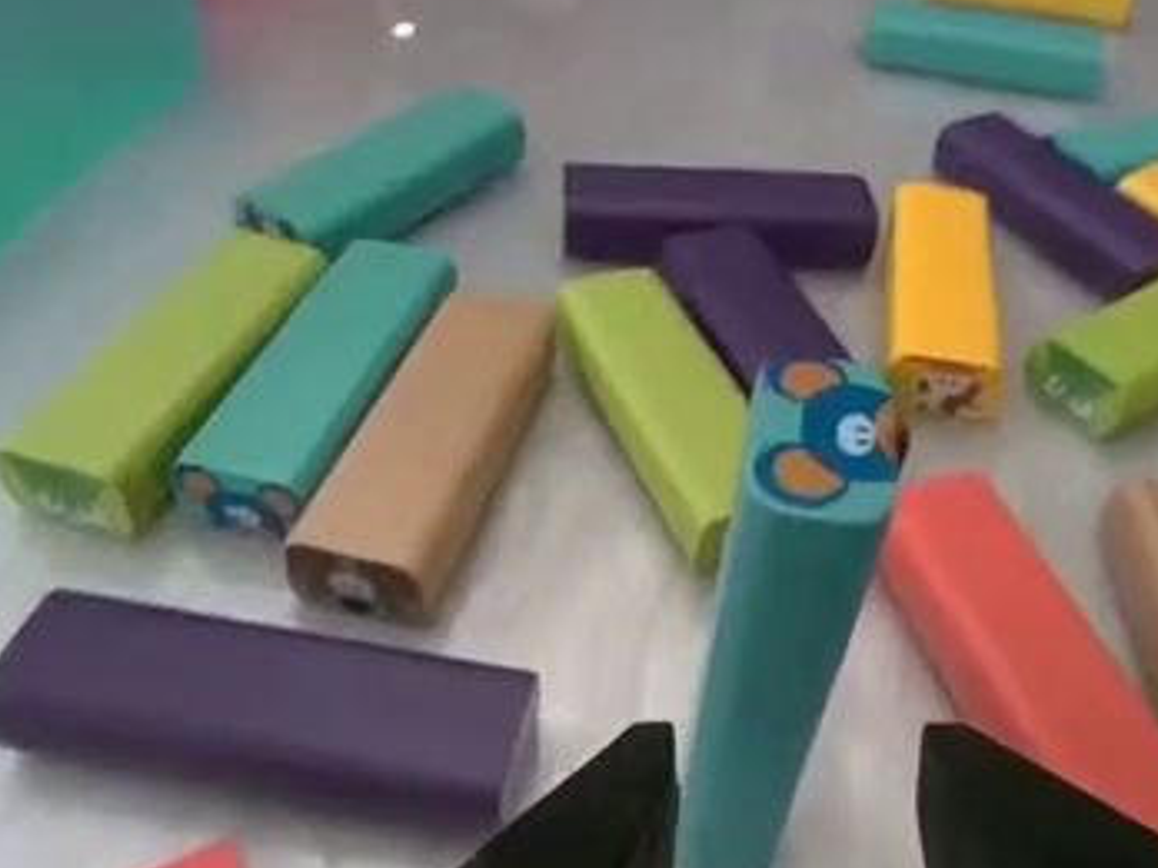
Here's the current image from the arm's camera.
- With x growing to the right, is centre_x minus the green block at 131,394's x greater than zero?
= yes
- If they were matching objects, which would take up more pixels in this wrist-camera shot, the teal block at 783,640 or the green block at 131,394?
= the teal block
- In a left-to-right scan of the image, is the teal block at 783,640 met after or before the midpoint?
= after
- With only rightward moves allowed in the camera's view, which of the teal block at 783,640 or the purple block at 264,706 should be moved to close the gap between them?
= the purple block
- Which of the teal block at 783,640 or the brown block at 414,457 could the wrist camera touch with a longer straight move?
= the brown block
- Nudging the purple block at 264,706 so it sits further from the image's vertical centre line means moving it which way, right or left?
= left
